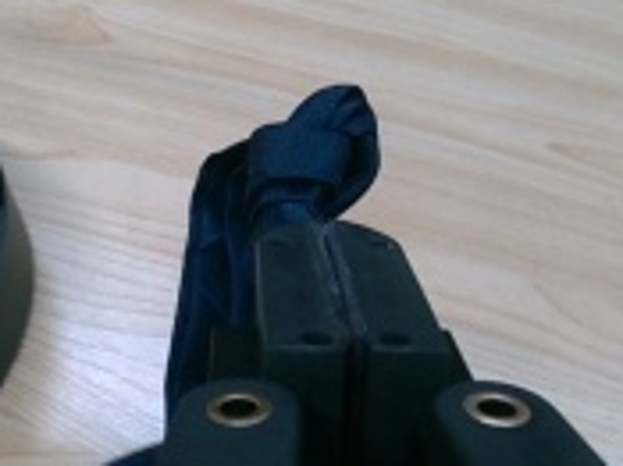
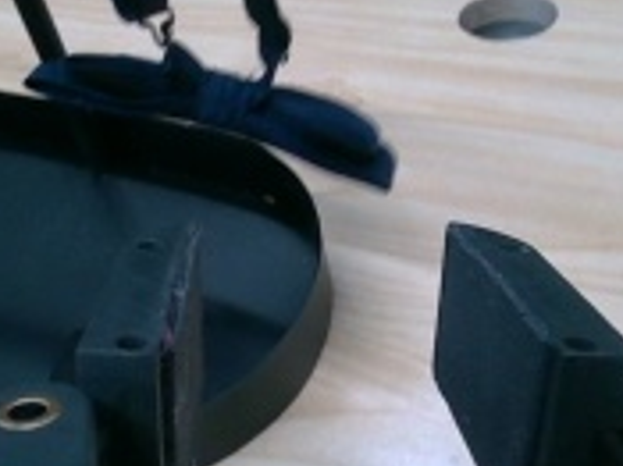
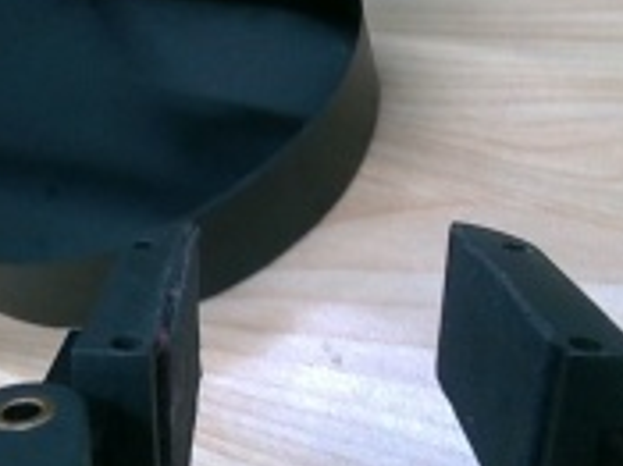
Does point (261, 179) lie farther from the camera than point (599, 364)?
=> yes
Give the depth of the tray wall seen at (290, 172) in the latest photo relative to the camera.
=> 18.8cm
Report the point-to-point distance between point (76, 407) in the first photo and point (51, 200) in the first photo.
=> 7.7cm
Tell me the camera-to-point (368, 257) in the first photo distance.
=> 10.4cm
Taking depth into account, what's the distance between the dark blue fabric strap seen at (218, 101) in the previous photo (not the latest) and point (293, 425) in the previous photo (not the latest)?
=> 11.0cm
